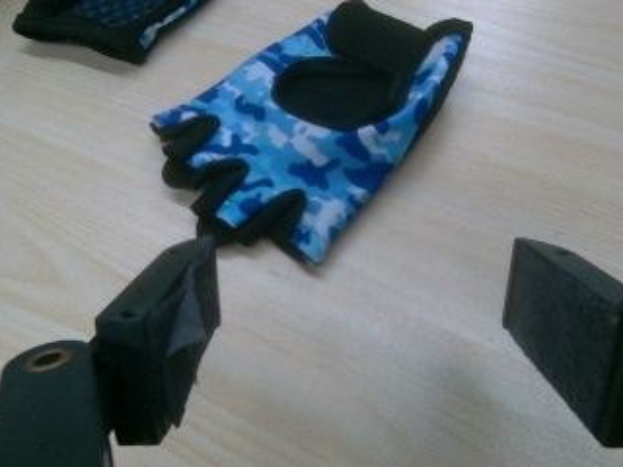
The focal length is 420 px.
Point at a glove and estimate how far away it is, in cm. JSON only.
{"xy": [293, 139], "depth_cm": 14.9}
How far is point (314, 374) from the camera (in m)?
0.125
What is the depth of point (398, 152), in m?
0.146
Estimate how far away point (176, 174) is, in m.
0.155
